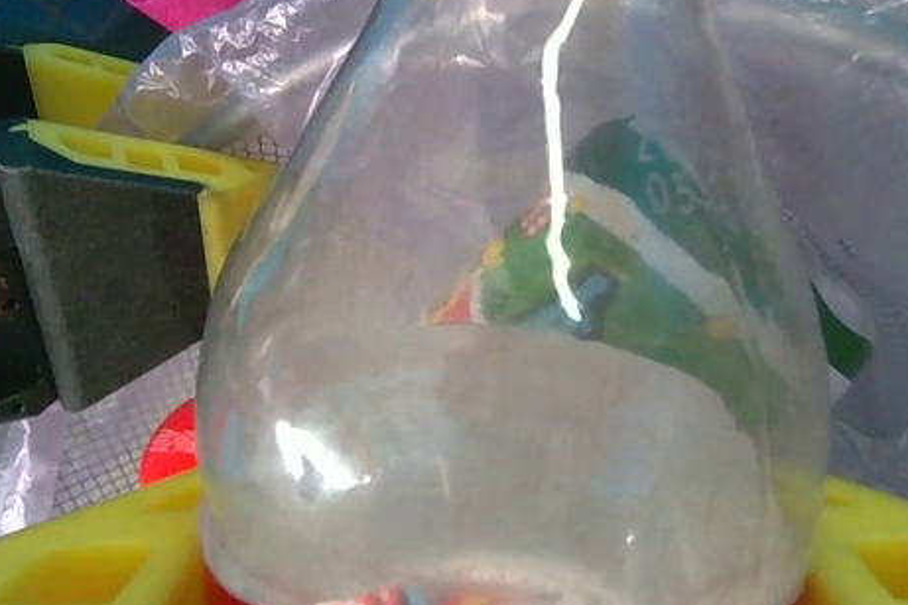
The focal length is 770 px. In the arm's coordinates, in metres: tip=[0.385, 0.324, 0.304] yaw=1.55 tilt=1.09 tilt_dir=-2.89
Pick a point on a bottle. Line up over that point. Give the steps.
Bottle: pixel (513, 418)
Spot straight below the gripper: (495, 501)
Offset right in the picture ≈ 0.019 m
Offset up in the picture ≈ -0.002 m
Picture right, in the arm's axes = (cos(yaw), sin(yaw)) = (cos(1.55), sin(1.55)) = (0.021, 1.000)
Picture up, in the arm's axes = (-sin(yaw), cos(yaw)) = (-1.000, 0.021)
Move = offset right * picture right + offset up * picture up = 0.019 * (0.021, 1.000) + (-0.002) * (-1.000, 0.021) = (0.002, 0.019) m
New position = tip + move = (0.385, 0.324) + (0.002, 0.019) = (0.387, 0.343) m
Distance to move = sqrt(0.002^2 + 0.019^2) = 0.019 m
Lined up before the move (within 0.02 m)? 0.019 < 0.02, so yes
